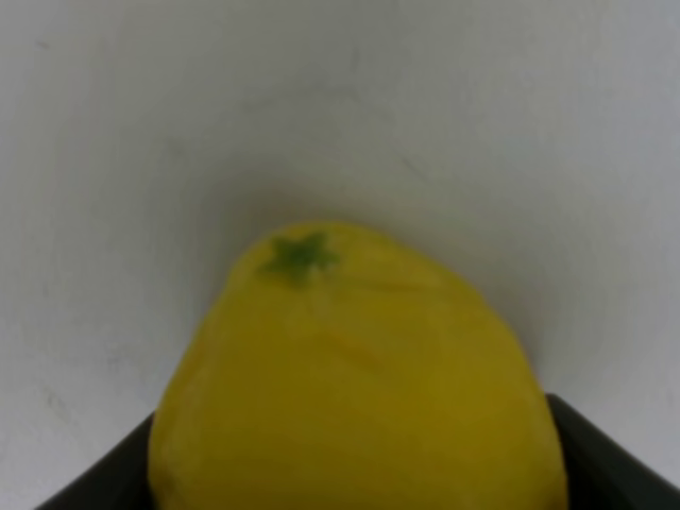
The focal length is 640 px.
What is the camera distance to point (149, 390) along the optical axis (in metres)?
0.13

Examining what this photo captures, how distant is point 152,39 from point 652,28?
0.242ft

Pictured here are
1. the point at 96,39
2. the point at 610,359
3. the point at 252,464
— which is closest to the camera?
the point at 252,464

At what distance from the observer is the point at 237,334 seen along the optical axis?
0.09 meters

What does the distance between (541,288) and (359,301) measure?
42mm

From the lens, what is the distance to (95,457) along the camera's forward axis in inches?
5.33

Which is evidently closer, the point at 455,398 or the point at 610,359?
the point at 455,398

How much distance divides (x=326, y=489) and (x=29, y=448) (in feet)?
0.29

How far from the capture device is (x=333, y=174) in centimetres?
10.6

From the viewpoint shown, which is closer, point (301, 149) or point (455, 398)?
point (455, 398)

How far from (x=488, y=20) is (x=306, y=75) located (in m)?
0.03

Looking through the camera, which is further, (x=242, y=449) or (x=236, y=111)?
(x=236, y=111)

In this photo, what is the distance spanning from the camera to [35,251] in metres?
0.12

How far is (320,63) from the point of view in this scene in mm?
98

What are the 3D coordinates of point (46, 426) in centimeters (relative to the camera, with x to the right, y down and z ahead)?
(-6.0, 3.5, 13.2)

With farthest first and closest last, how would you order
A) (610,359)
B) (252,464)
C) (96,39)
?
(610,359)
(96,39)
(252,464)

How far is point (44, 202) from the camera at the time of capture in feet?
0.36

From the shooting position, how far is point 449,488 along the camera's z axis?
0.248 ft

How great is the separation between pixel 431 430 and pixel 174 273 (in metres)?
0.06

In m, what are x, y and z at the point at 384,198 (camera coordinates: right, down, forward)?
(0.007, -0.009, 0.108)

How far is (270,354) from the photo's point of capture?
8.3 cm

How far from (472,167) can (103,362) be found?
7.8 cm

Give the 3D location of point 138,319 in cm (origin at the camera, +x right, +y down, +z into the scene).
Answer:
(-3.7, 1.2, 12.0)
